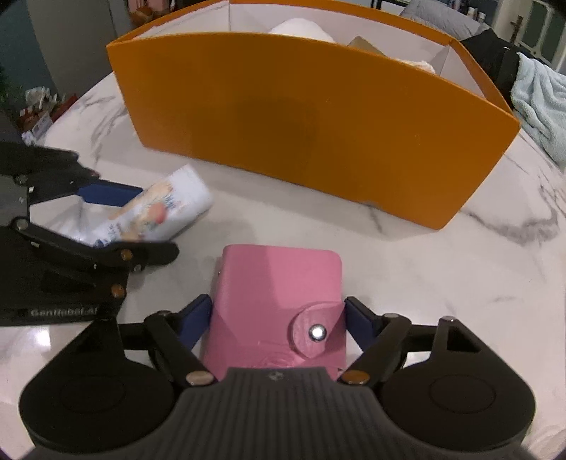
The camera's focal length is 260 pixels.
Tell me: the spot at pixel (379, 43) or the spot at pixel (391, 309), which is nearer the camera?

the spot at pixel (391, 309)

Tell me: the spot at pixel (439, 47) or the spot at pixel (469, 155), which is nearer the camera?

the spot at pixel (469, 155)

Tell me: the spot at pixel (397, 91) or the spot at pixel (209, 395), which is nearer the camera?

the spot at pixel (209, 395)

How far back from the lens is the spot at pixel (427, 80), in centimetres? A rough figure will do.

10 centimeters

